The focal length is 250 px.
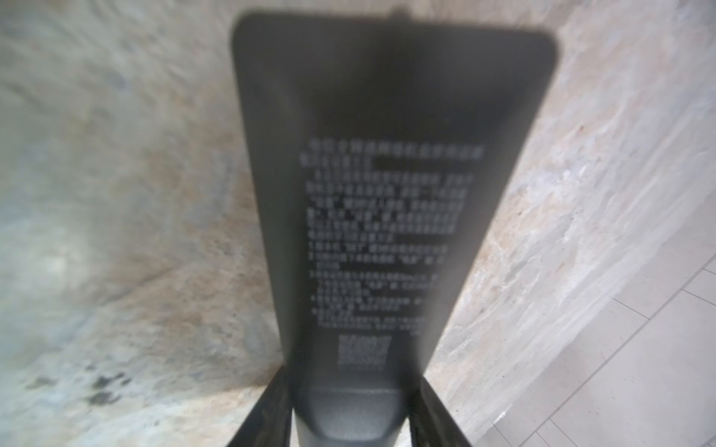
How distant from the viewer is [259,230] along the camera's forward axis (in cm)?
6.2

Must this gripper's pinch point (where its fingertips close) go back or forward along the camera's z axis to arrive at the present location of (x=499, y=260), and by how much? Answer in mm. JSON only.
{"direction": "forward", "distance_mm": 41}

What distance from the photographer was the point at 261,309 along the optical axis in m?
0.07

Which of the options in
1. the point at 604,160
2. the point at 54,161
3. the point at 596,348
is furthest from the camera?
the point at 596,348

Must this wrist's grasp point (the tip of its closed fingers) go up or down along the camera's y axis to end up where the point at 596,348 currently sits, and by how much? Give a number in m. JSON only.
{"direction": "down", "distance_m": 0.136}

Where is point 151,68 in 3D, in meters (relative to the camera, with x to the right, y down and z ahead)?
(-0.031, -0.026, 0.040)

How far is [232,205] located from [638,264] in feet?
1.74

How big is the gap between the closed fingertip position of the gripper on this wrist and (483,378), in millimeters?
231

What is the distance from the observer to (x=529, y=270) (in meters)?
0.17

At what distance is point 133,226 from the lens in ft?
0.16

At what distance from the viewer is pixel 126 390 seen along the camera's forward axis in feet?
0.22

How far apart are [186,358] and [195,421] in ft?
0.10

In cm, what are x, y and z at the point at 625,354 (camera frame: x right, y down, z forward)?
(48.0, 18.6, 42.8)

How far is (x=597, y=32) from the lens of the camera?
8.4 cm

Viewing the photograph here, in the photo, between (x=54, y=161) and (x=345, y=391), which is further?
(x=345, y=391)

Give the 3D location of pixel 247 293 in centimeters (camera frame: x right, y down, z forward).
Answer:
(-2.8, 1.4, 7.0)

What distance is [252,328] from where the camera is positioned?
77 mm

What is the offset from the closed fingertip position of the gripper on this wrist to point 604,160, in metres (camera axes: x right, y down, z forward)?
(0.141, -0.090, 0.041)

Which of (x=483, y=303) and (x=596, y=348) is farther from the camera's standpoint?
(x=596, y=348)

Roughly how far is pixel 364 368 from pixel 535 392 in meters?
0.63

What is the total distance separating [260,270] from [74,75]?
4.7cm

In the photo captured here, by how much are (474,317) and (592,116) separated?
0.372 ft

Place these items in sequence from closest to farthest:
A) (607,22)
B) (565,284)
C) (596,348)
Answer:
1. (607,22)
2. (565,284)
3. (596,348)

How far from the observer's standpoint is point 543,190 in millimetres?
121

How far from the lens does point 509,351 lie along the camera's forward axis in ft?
0.83

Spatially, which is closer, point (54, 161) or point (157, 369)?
point (54, 161)

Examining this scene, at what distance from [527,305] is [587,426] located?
456 mm
